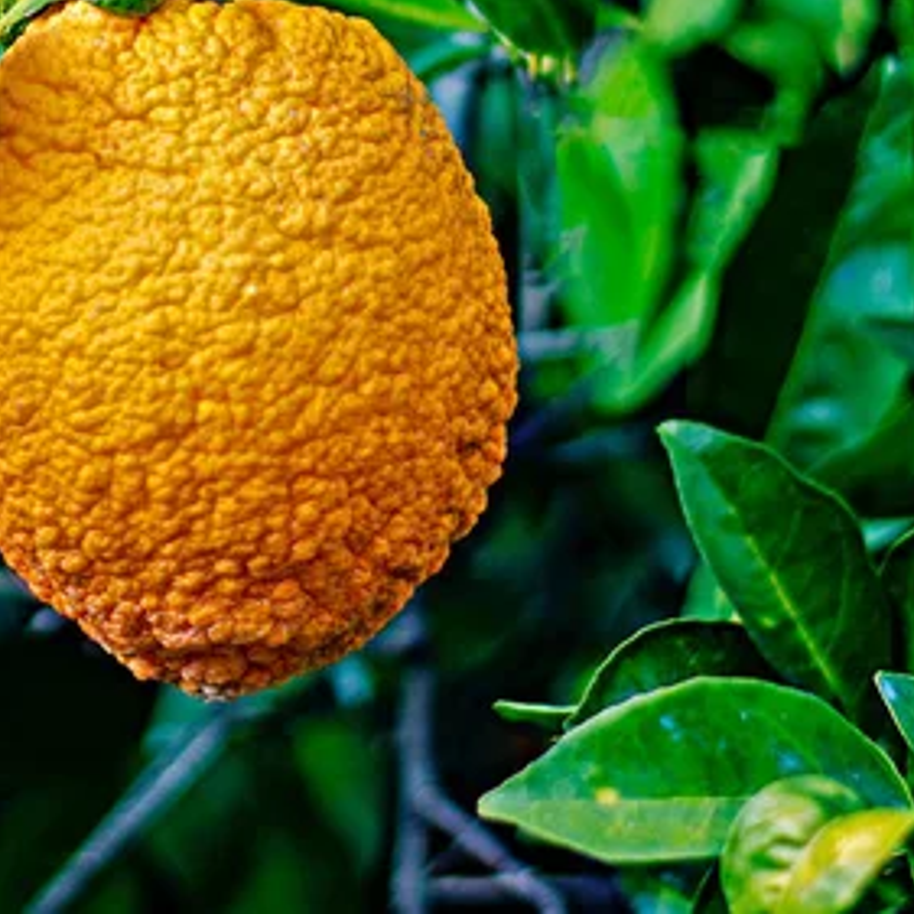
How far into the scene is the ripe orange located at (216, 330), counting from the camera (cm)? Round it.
Close to 51 cm.
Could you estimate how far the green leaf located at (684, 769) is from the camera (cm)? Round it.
It's 54 cm away.
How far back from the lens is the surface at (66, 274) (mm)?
It's about 514 mm away.
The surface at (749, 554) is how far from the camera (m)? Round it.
Looks like 0.57 m.
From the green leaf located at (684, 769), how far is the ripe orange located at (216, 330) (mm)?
Straight line: 98 mm.
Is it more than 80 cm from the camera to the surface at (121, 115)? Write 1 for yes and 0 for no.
0
